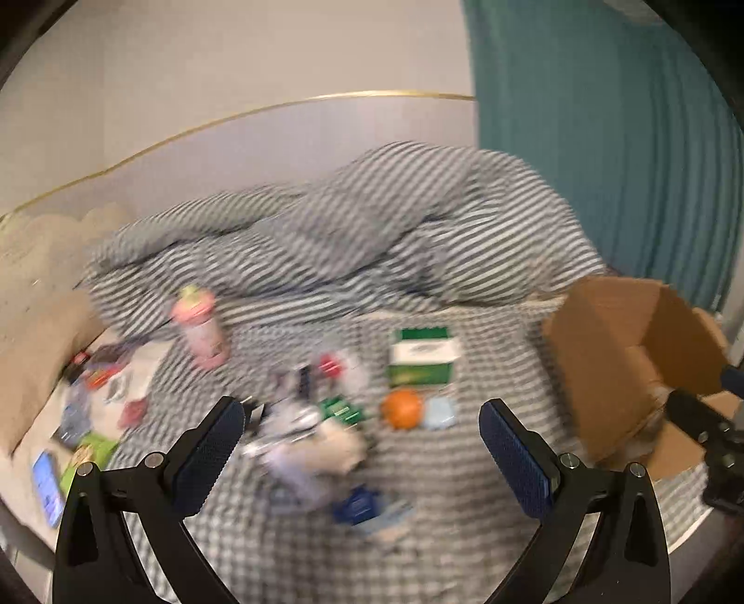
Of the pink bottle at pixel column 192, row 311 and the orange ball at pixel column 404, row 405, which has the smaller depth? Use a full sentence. Comparing the pink bottle at pixel column 192, row 311 and the orange ball at pixel column 404, row 405, the smaller distance from the camera belongs to the orange ball.
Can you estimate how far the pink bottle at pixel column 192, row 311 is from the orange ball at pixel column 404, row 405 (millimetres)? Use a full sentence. The actual distance between the orange ball at pixel column 404, row 405 and the pink bottle at pixel column 192, row 311 is close to 381 mm.
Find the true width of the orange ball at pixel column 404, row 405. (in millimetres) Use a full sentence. To grasp the orange ball at pixel column 404, row 405, the gripper must open about 54 mm.
